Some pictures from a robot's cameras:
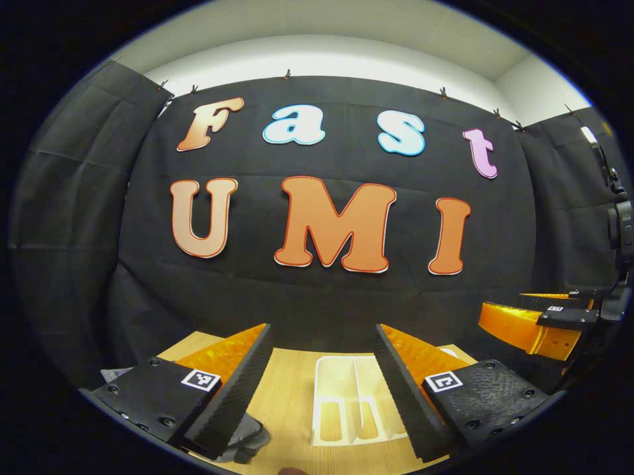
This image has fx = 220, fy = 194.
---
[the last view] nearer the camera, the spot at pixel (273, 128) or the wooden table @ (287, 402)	the wooden table @ (287, 402)
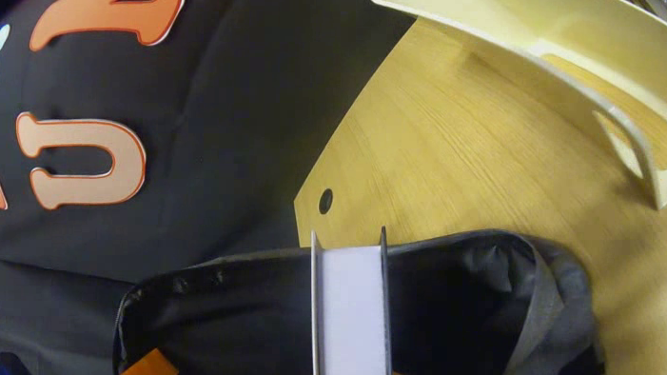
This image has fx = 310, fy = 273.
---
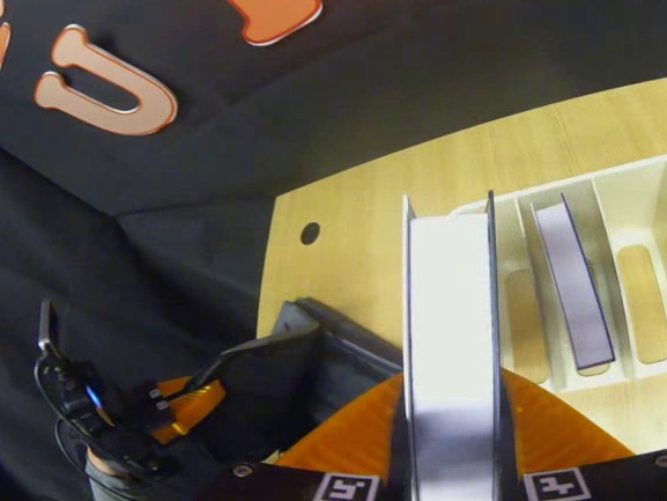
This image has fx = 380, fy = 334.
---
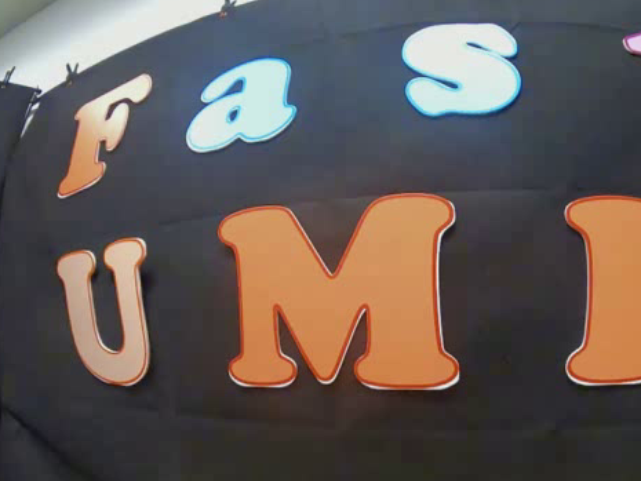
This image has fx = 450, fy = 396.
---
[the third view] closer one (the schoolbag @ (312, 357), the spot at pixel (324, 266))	the schoolbag @ (312, 357)
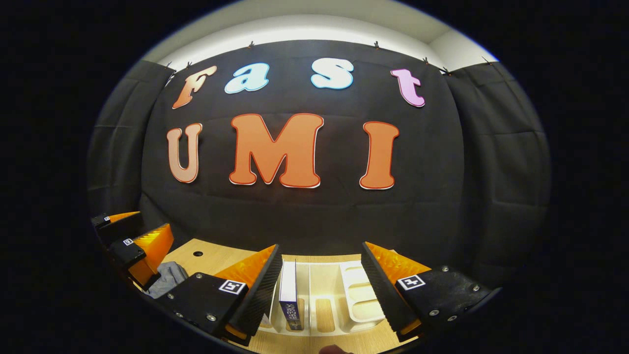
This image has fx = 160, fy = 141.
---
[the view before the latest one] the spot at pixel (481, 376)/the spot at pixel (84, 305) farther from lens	the spot at pixel (84, 305)
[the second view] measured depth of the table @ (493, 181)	0.284 m
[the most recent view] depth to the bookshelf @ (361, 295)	0.256 m
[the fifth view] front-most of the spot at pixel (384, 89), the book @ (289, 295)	the book @ (289, 295)
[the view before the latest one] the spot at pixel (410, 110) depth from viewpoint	0.658 m
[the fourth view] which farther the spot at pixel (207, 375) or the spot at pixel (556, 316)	the spot at pixel (207, 375)
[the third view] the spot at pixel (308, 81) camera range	0.520 m
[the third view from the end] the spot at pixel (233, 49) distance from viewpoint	0.442 m
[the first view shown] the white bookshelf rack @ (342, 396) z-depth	0.406 m
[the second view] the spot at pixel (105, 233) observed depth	0.645 m
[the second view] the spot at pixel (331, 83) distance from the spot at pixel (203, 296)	0.520 m
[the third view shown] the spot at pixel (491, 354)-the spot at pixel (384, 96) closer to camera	the spot at pixel (491, 354)
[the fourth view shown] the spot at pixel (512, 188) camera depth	0.588 m
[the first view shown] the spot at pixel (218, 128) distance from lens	0.673 m
